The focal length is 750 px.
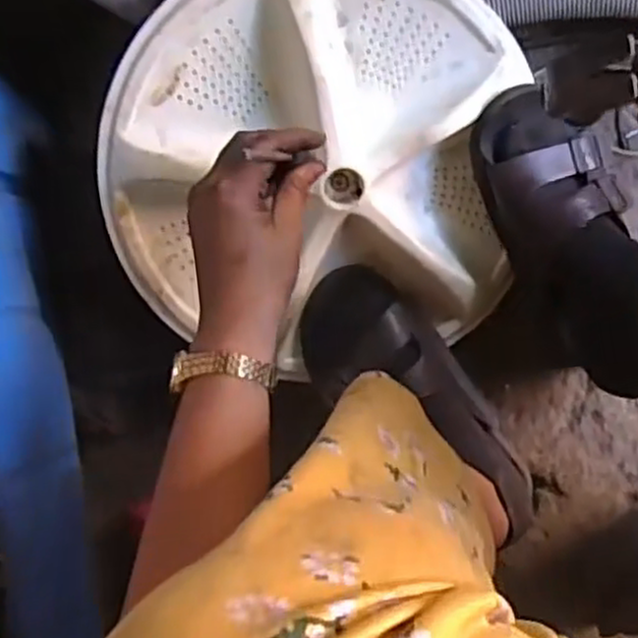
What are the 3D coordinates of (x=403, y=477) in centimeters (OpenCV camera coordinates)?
(4.1, 7.4, 36.4)

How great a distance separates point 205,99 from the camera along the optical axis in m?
0.56

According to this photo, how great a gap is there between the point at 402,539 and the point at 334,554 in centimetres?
3.1

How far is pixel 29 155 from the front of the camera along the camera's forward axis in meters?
0.68

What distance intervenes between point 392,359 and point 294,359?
0.09 meters

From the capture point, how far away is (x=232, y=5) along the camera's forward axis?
0.53 meters

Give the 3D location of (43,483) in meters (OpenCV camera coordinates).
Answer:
(-0.206, 0.122, 0.610)

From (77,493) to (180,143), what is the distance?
0.31 metres

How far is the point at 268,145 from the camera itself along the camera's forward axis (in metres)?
0.43

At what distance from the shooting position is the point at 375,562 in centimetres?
24.3

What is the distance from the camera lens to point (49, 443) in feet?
2.06

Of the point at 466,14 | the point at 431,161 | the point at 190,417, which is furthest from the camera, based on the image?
the point at 431,161

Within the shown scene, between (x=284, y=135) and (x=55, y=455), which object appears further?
(x=55, y=455)

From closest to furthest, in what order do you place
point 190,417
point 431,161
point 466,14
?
point 190,417 → point 466,14 → point 431,161

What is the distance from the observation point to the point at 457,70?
0.57 m

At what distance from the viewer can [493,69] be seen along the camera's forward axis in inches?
22.12

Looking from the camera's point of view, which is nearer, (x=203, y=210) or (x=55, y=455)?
(x=203, y=210)

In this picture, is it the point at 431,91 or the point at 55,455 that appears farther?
the point at 55,455

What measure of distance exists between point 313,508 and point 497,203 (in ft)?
1.22

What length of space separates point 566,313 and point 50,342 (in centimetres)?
42.2

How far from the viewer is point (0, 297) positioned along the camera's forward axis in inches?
23.15

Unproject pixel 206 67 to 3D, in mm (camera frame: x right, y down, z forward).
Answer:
(-81, -185, 546)

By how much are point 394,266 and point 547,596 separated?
321 millimetres
